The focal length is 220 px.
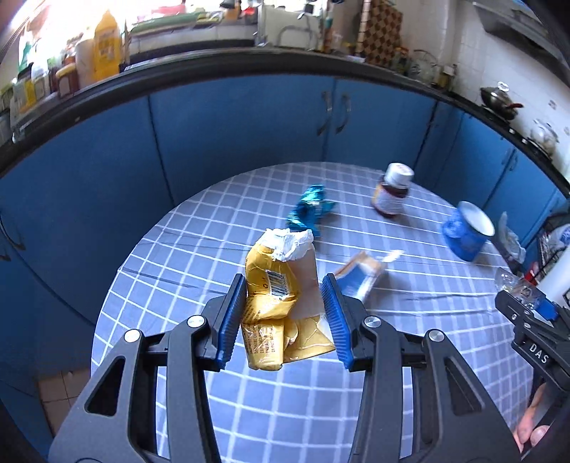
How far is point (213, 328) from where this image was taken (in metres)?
0.07

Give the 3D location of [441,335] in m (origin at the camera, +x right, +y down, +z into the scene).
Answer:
(0.060, 0.040, 0.060)

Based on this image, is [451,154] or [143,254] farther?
[451,154]

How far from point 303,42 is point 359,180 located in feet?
2.56

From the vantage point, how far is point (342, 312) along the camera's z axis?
0.08 metres

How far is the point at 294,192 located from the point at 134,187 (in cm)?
26.5

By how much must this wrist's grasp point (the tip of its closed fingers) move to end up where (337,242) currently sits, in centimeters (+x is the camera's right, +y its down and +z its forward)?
(6.1, -2.0, 11.6)

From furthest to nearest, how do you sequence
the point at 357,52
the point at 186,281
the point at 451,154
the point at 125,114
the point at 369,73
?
the point at 451,154
the point at 357,52
the point at 369,73
the point at 125,114
the point at 186,281

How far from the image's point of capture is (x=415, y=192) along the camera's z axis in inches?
13.40

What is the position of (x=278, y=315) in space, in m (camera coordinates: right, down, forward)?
(-0.003, 0.042, 0.102)

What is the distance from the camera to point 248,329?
0.10 metres

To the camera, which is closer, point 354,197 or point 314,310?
point 314,310

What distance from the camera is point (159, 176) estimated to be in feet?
1.06

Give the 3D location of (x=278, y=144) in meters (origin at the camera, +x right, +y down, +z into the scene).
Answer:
(-0.012, -0.176, 0.431)

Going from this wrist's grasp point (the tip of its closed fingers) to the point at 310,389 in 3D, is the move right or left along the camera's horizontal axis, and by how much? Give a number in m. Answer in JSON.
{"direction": "right", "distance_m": 0.021}

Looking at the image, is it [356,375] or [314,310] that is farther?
[356,375]

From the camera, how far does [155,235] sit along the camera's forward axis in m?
0.23

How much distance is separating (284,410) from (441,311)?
190 millimetres

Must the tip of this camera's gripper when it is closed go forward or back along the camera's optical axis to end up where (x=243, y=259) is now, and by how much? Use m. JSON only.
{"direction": "forward", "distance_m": 0.092}

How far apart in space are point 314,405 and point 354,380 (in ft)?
0.13

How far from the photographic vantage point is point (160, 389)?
0.12 metres

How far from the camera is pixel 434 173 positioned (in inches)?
46.81

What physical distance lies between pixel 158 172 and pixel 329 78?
0.39 meters

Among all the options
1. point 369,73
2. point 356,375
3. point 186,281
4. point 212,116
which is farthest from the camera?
point 369,73

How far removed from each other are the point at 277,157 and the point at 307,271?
0.39m

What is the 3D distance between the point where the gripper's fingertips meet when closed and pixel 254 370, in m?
0.08

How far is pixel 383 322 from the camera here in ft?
0.24
